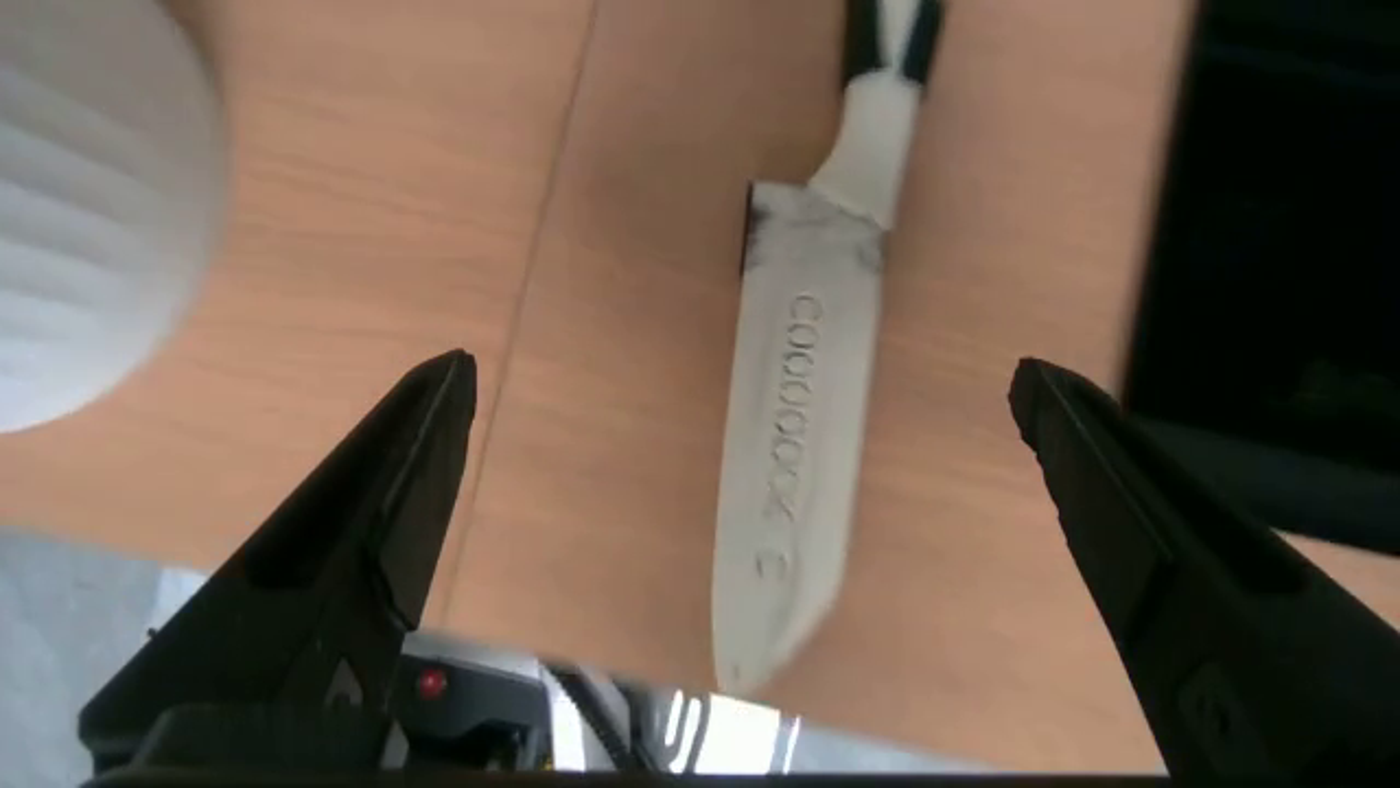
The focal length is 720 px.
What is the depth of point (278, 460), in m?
0.24
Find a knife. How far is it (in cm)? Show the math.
Pixel: (799, 473)
Opposite edges: (736, 333), (874, 355)
Apparent size = sqrt((874 - 736)^2 + (355 - 333)^2) = 140 px
True size: about 4.6 cm
Depth = focal length * true size / apparent size = 720 * 4.6 / 140 = 23.7 cm
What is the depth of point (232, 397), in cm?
24.8
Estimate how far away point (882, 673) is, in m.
0.23
